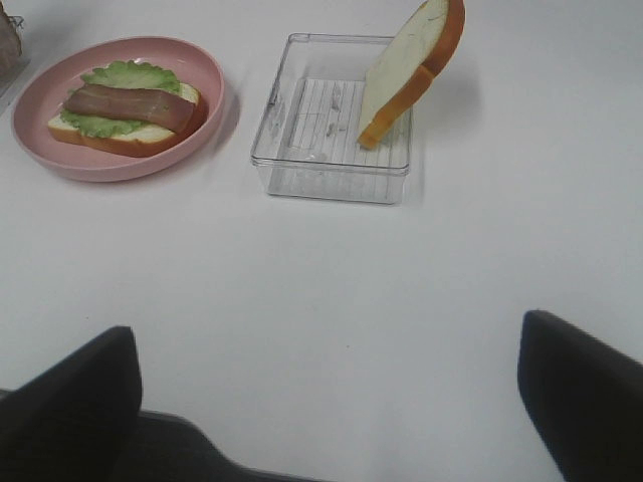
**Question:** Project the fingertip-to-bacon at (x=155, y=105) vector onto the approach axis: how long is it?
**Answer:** 38.1 centimetres from the fingertips.

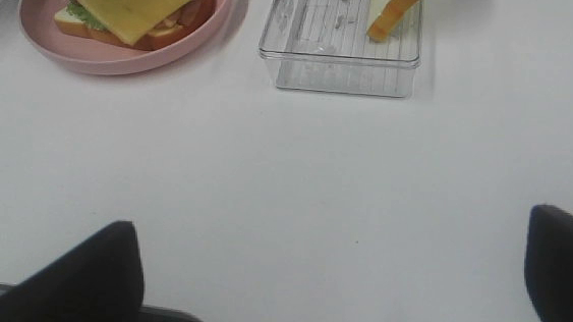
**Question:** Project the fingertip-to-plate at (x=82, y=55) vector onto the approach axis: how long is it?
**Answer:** 37.2 centimetres from the fingertips.

